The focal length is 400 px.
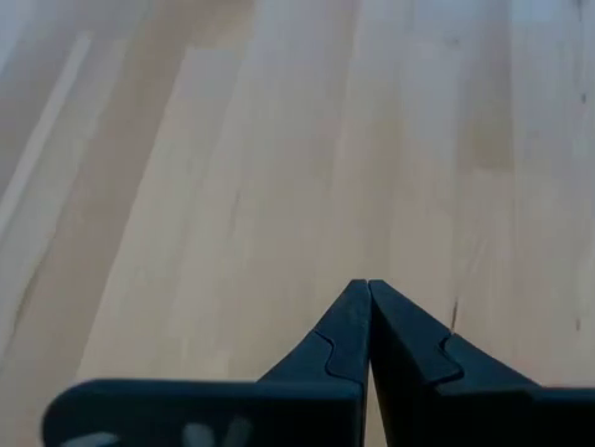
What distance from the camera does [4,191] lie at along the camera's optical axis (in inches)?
11.87

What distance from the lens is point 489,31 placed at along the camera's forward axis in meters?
0.362

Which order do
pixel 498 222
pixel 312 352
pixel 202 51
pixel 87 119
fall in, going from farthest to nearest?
pixel 202 51, pixel 87 119, pixel 498 222, pixel 312 352

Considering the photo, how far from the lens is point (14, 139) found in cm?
31.7

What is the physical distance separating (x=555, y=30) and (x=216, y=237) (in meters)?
0.364

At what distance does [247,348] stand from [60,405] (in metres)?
0.236

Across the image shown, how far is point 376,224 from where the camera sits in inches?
11.59

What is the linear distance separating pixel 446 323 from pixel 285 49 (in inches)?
10.25

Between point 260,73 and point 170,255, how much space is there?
0.553 feet

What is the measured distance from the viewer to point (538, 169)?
31.1cm

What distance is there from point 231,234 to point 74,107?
0.168 meters

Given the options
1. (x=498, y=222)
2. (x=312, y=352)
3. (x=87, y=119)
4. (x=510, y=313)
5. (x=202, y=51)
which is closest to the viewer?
(x=312, y=352)

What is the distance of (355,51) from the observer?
0.351m

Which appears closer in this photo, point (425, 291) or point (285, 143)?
point (425, 291)

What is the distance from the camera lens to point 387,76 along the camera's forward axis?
13.46 inches

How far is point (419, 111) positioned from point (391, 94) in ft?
0.091

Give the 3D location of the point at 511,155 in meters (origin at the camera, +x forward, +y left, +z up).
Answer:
(0.316, -0.173, 0.055)

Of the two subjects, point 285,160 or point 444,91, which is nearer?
point 285,160

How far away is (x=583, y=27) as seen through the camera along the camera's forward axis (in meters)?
0.365

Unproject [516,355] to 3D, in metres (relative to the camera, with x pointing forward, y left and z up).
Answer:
(0.262, -0.148, -0.089)

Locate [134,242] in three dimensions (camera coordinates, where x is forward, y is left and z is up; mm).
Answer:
(288, 115, -14)

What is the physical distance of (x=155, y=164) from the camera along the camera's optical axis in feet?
1.018

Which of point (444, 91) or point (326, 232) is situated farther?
point (444, 91)
